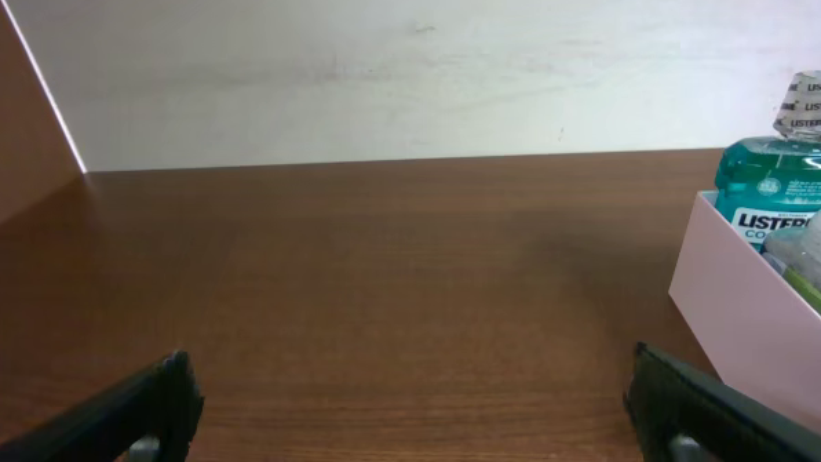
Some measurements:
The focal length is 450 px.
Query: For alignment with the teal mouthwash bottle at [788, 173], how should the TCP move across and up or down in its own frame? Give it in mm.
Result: right 220 millimeters; down 21 millimeters
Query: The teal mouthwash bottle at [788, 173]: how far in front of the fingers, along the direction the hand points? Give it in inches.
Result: 6.9 inches
